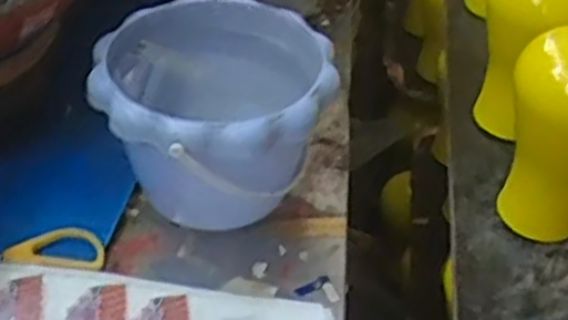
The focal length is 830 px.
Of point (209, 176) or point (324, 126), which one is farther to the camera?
point (324, 126)

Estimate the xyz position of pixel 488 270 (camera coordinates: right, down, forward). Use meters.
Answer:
(0.164, 0.088, 0.664)

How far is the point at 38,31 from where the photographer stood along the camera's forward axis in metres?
0.55

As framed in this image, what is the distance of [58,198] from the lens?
0.59 meters

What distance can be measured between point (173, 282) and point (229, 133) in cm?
11.5

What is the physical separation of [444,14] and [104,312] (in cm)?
67.4

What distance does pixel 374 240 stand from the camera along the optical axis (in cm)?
117.8

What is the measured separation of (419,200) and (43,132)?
2.017 feet

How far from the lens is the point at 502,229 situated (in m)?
0.70

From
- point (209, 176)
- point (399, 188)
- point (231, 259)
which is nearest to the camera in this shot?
point (209, 176)

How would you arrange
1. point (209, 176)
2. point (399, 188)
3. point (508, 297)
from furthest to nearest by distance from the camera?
point (399, 188)
point (508, 297)
point (209, 176)

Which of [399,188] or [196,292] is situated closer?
[196,292]

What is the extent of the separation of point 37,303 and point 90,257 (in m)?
0.04

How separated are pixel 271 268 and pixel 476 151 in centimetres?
30.5

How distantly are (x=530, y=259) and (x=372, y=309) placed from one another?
0.51 metres

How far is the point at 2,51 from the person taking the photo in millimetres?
534

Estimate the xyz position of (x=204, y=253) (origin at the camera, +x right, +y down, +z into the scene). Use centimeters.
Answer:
(-5.4, 6.3, 56.2)

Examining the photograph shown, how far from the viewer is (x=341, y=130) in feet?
2.18

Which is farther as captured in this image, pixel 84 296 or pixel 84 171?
pixel 84 171

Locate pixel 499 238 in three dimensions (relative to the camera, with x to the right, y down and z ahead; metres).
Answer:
(0.180, 0.065, 0.690)

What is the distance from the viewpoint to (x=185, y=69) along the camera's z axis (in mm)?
622

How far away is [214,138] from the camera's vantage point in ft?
1.58

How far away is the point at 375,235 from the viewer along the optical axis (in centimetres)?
117.6
